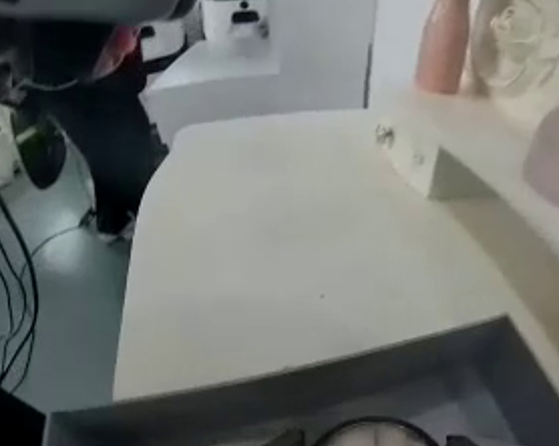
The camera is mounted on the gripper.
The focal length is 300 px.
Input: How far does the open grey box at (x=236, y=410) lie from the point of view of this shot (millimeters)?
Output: approximately 154 mm
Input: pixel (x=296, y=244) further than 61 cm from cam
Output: no
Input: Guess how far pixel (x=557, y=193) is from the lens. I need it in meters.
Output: approximately 0.145 m
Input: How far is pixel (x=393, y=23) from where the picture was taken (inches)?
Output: approximately 25.1 in
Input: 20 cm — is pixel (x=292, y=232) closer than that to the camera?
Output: no
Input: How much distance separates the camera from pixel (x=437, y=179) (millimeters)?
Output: approximately 287 mm
